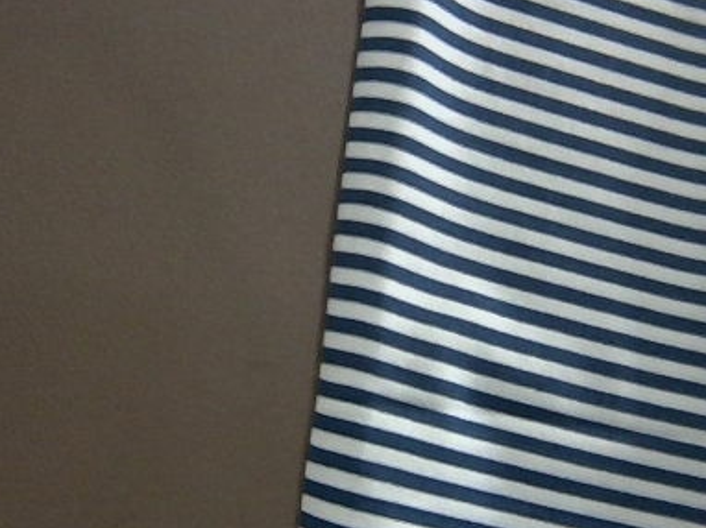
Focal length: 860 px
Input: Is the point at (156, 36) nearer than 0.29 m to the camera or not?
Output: yep
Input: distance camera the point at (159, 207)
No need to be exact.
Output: 0.17 m
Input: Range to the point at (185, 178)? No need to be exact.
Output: 0.17 m
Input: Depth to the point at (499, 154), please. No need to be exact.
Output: 0.18 m
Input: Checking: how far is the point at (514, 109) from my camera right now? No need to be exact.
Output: 0.19 m
